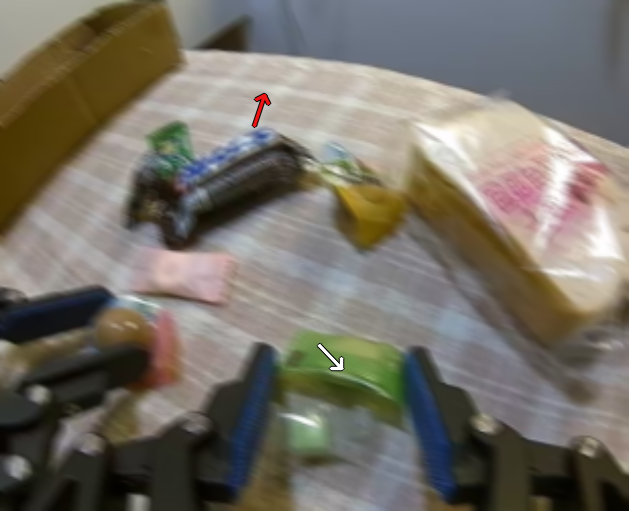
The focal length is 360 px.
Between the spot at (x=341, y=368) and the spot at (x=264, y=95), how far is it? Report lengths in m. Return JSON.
{"value_m": 0.188}
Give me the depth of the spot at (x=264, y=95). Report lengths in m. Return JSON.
{"value_m": 0.225}
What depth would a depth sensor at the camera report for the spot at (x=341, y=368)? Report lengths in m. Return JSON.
{"value_m": 0.111}
